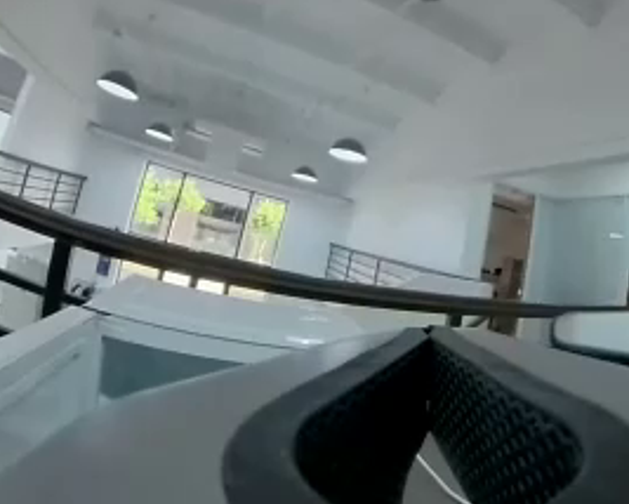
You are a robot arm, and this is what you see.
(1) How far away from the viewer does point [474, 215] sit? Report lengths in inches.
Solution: 180.8 inches
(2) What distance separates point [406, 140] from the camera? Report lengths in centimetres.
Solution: 566.3 centimetres
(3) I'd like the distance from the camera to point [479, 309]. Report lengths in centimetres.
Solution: 150.1 centimetres
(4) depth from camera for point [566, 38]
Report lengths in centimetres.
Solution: 259.8 centimetres
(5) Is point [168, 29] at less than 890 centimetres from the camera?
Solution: Yes
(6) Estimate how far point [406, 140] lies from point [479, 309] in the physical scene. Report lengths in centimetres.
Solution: 474.7 centimetres
